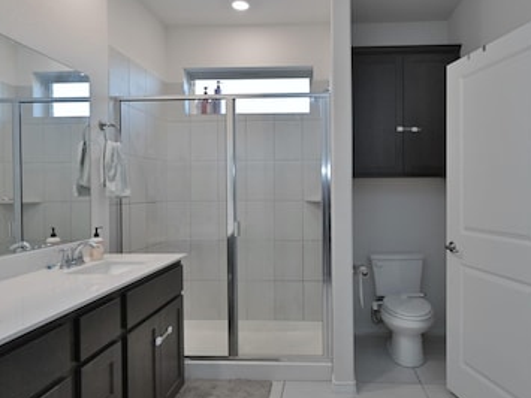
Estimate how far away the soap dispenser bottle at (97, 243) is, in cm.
216.8
